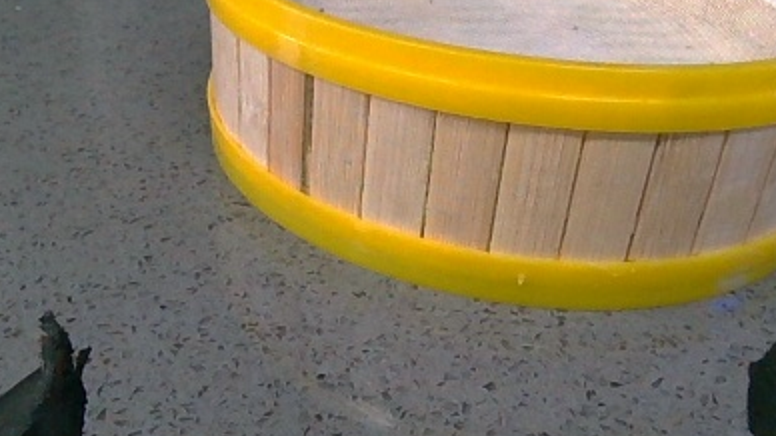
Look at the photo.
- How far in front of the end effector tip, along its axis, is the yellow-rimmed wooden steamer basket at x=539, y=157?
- 0.094 metres
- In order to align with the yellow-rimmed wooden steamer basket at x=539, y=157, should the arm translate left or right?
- right
